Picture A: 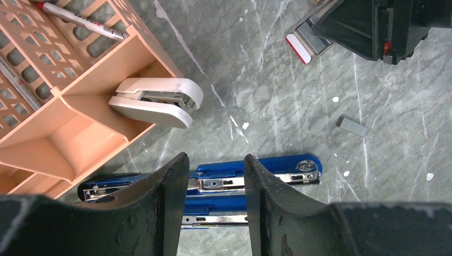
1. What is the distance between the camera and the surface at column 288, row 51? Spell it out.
twenty-seven centimetres
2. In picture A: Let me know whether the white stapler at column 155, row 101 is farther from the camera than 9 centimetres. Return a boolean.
true
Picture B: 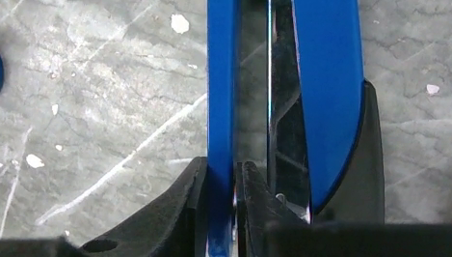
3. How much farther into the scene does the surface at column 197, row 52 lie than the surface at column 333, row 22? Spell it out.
four centimetres
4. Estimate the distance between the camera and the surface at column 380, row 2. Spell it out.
fourteen centimetres
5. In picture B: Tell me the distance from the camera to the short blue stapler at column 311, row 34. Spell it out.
thirteen centimetres
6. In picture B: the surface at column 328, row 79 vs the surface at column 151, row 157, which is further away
the surface at column 151, row 157
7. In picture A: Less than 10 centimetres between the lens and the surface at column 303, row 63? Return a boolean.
false
